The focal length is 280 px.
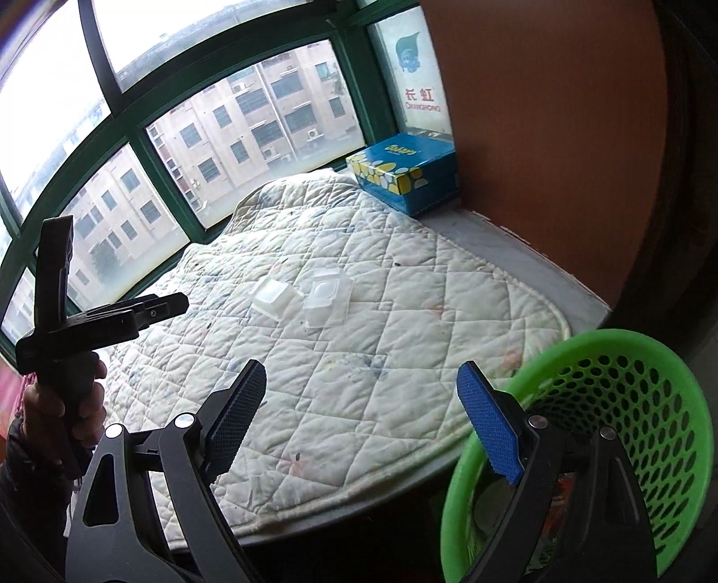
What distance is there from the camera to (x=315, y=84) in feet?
2.02

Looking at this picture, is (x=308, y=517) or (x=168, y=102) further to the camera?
(x=168, y=102)

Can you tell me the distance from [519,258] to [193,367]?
1.672ft

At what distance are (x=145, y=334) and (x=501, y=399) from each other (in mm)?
685

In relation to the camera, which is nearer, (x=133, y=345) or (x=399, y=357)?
(x=399, y=357)

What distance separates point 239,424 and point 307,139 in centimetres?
80.3

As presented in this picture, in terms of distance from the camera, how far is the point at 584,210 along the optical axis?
21.2 cm

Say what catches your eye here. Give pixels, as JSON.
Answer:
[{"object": "green mesh basket", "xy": [637, 372]}]

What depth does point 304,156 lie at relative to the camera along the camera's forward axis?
73.9cm

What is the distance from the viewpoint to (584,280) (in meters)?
0.26

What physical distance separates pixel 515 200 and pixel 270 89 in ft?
2.21

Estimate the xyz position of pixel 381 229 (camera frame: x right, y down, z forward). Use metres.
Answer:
(0.033, -0.101, 0.454)

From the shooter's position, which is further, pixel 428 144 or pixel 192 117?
pixel 192 117

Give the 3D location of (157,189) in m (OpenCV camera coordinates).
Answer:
(-0.553, -0.273, 0.560)

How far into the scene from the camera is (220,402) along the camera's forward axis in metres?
0.08

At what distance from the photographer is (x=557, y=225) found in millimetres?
264

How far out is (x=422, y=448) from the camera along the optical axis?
21.2 centimetres

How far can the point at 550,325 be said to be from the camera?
24.1 cm
